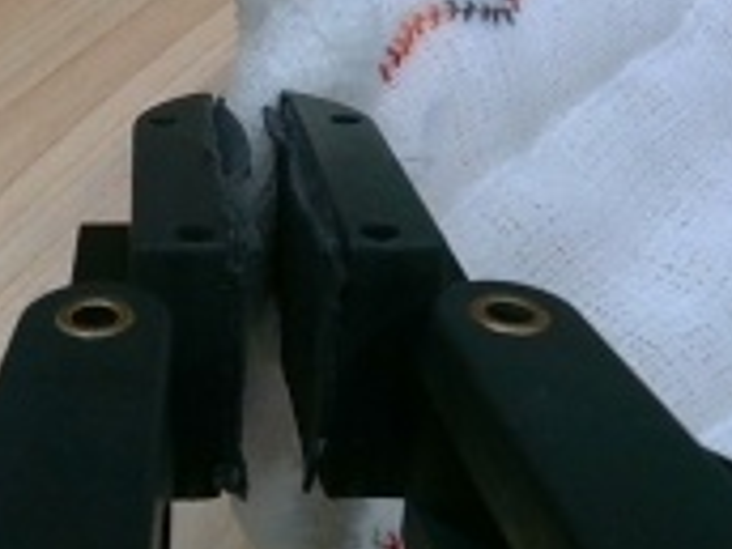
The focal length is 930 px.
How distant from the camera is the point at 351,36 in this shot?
0.10 meters

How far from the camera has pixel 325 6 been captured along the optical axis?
0.10 metres

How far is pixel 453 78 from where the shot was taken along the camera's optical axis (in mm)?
111

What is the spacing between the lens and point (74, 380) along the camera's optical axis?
0.07 metres

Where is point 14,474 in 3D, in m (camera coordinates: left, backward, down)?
(0.023, -0.058, 0.013)

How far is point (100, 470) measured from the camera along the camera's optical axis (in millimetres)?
59

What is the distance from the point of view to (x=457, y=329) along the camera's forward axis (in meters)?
0.08

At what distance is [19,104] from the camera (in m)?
0.18

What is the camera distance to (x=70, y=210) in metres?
0.17

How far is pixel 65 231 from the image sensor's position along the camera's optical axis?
0.17 metres

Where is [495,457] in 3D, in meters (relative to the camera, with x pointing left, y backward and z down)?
(-0.009, -0.069, 0.013)

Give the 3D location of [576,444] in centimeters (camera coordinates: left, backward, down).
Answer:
(-1.3, -6.6, 1.1)
